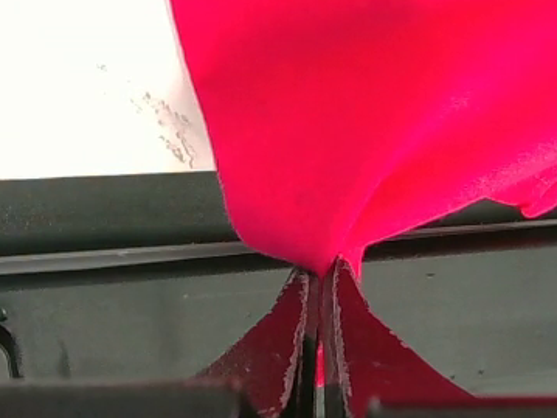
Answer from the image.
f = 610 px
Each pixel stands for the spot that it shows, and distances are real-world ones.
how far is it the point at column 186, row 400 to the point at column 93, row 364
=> 19.0cm
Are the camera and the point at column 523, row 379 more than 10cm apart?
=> yes
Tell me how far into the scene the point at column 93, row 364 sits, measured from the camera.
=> 21.1cm
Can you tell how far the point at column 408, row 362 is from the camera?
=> 8.6cm
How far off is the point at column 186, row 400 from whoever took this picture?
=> 3.4cm
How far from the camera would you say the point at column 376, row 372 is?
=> 8.1cm
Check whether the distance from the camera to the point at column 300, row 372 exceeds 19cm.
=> no
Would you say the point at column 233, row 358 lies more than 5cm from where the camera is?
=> yes
